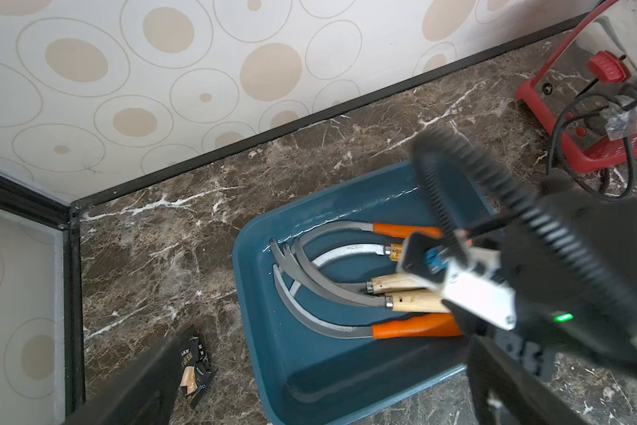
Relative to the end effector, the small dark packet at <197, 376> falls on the left.
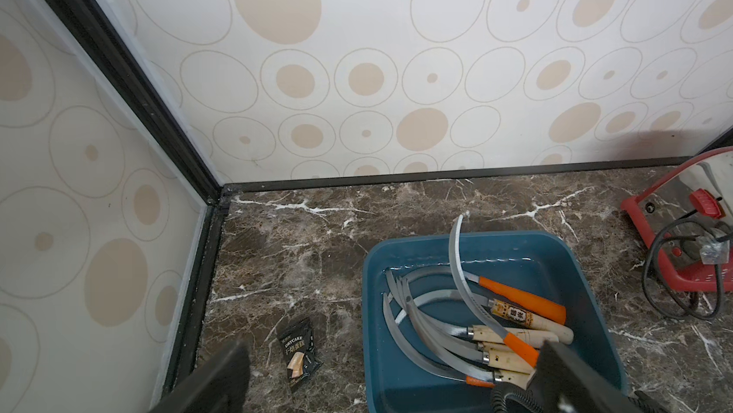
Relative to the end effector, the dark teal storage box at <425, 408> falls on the right.
